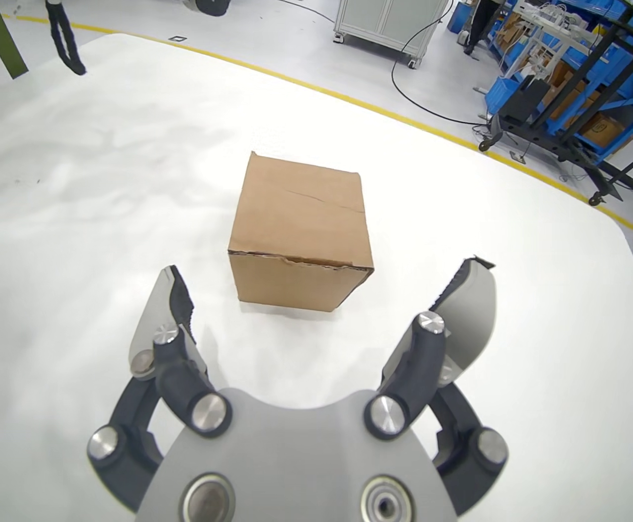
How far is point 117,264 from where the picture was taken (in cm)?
19.9

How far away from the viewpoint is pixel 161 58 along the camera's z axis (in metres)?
0.376

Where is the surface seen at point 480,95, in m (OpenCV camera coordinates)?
(1.932, -1.733, 2.422)

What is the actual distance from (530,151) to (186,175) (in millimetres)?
2766

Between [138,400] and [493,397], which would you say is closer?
[138,400]

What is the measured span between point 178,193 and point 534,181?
20.88 inches

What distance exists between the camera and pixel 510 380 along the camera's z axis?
203 mm

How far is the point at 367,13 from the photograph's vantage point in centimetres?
226.6

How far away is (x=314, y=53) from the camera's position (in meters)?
2.199

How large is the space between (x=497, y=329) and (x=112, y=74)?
23.55 inches

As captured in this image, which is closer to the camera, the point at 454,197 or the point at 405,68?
the point at 454,197

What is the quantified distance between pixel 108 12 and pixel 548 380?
3.875 metres

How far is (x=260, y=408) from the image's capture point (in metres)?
0.061

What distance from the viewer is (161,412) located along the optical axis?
155mm

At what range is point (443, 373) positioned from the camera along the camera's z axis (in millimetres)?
74

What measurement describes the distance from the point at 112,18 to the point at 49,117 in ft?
10.238

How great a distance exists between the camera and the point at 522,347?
0.221 meters

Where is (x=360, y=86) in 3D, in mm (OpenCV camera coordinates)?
(474, -1426, 1967)

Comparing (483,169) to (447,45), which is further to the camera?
(447,45)

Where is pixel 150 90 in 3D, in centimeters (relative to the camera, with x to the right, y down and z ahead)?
(-21.6, -23.0, 32.4)

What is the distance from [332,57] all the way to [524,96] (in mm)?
1662

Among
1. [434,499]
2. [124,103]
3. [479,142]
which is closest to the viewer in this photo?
[434,499]

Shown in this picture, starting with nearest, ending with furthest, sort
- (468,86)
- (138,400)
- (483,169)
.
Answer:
(138,400)
(483,169)
(468,86)
